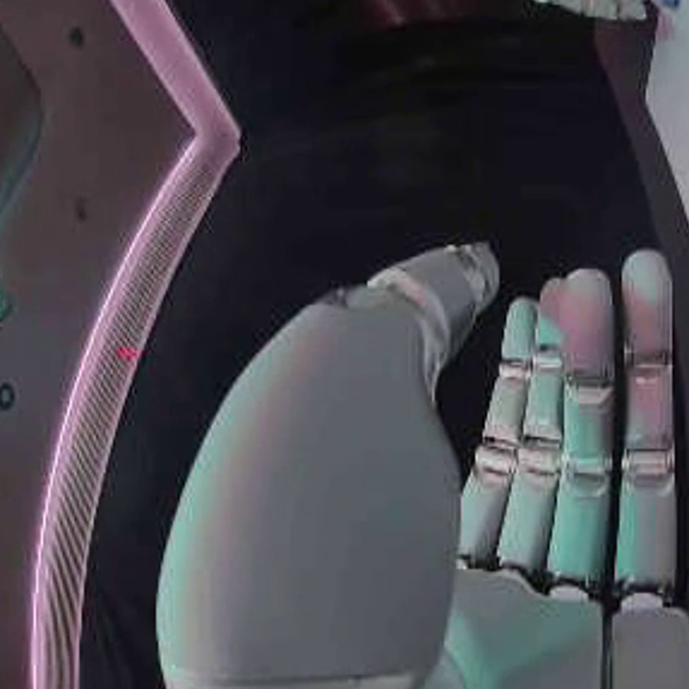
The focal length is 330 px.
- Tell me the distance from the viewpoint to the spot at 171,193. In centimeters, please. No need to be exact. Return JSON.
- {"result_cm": 146}
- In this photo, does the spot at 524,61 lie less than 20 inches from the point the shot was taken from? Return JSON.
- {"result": false}
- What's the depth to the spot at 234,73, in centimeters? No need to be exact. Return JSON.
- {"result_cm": 145}
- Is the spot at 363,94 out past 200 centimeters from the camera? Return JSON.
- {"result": false}
